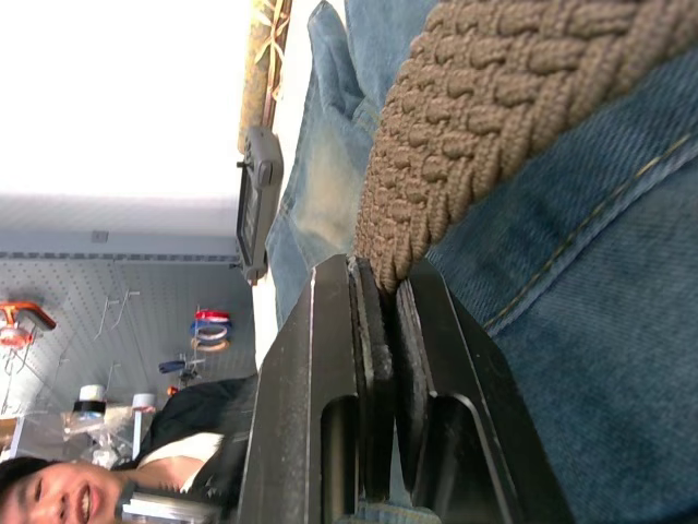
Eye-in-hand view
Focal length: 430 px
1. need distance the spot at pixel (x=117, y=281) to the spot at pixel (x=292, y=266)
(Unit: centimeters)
Roughly 63.1 cm.
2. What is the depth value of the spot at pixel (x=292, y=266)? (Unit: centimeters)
40.1 cm or so.
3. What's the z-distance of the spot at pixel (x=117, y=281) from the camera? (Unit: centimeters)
Somewhere near 86.9 cm.
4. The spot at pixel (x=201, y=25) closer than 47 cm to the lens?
nope
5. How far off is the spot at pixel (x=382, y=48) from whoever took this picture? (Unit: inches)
Depth: 8.7 in.
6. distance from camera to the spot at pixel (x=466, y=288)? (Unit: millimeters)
141 mm or so.
